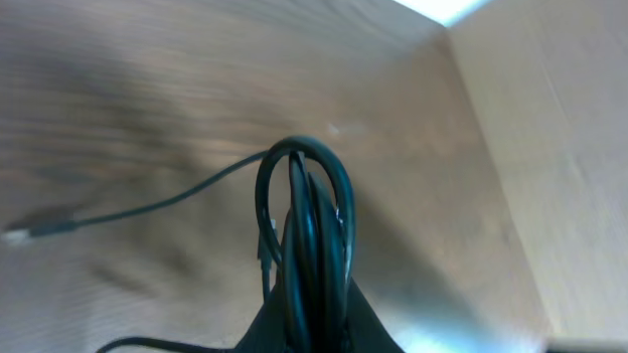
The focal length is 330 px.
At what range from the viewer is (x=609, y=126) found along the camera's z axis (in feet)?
2.129

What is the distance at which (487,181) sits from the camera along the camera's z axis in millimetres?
752

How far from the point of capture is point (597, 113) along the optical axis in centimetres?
66.0

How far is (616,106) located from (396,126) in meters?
0.475

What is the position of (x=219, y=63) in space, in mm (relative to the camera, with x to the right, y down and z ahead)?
(-103, -123, 357)

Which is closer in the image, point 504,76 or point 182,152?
point 182,152

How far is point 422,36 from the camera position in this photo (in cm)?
74.6

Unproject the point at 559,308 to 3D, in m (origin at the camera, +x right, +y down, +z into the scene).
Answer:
(0.564, 0.304, 0.736)

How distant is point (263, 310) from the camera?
70 mm

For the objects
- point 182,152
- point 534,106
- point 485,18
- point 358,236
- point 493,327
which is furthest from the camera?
point 485,18

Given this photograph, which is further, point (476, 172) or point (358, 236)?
point (476, 172)

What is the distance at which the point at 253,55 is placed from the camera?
1.286 feet

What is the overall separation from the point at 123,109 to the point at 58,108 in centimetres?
4.4

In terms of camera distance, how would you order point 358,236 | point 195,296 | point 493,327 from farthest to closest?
point 493,327, point 358,236, point 195,296

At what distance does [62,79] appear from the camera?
0.837 feet

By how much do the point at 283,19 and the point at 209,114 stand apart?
202 millimetres

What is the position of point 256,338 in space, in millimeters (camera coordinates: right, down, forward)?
(-11, 30, 60)

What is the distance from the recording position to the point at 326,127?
17.36 inches

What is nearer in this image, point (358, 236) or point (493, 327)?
point (358, 236)

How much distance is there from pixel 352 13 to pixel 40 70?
475 millimetres

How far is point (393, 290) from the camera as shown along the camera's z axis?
1.423ft

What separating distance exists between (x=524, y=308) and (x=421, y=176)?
0.408 metres

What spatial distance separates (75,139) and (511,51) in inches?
34.48
